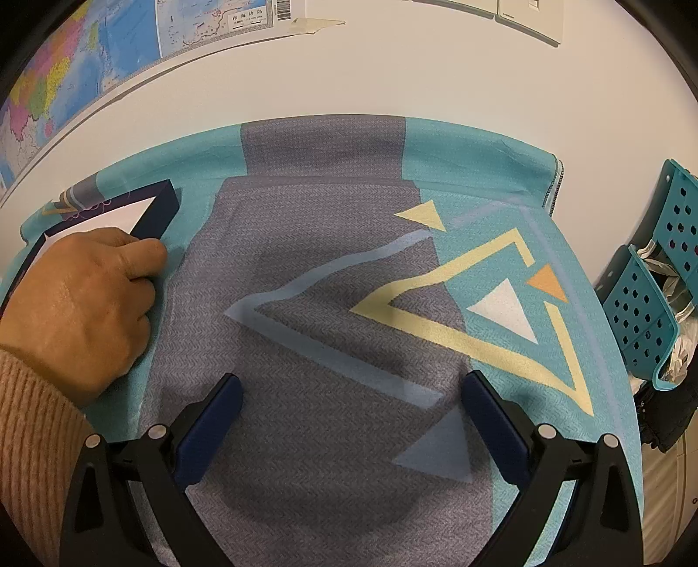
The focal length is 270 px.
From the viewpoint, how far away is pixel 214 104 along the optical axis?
7.94 inches

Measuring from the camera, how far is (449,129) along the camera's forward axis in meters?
0.220

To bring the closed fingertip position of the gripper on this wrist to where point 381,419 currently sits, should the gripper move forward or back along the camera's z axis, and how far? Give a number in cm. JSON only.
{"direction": "back", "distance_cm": 2.6}

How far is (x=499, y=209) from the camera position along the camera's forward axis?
191 millimetres

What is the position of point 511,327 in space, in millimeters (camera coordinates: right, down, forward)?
(86, 14, 125)

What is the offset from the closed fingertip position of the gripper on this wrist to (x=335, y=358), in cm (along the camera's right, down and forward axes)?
(-0.8, -1.1, -1.0)

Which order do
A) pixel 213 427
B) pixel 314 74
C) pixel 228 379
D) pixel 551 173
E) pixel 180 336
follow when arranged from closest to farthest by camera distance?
pixel 213 427 < pixel 228 379 < pixel 180 336 < pixel 314 74 < pixel 551 173

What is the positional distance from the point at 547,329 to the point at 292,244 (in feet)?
0.535

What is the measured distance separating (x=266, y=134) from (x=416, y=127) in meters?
0.151

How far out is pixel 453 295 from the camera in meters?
0.138

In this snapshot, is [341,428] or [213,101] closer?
[341,428]

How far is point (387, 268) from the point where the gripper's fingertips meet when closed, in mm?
62

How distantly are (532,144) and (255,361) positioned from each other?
0.355 m

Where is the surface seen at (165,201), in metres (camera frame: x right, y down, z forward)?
(-0.165, -0.089, 0.183)

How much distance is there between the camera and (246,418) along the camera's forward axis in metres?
0.103

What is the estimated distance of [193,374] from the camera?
113mm

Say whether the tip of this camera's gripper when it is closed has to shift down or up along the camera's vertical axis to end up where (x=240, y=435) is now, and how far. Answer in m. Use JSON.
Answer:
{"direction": "down", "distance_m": 0.021}

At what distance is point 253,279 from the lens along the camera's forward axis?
146 millimetres

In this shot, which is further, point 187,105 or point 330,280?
point 187,105

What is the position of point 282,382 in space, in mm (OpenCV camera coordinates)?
(-30, 36, 113)

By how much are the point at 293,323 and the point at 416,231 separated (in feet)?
0.328

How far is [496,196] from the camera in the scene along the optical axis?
0.204 meters

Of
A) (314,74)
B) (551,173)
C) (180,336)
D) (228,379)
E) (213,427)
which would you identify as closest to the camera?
(213,427)

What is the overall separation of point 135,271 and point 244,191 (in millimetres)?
124

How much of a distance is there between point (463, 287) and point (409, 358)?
5.5 cm

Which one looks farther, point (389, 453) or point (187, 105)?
point (187, 105)

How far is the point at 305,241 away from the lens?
0.164 metres
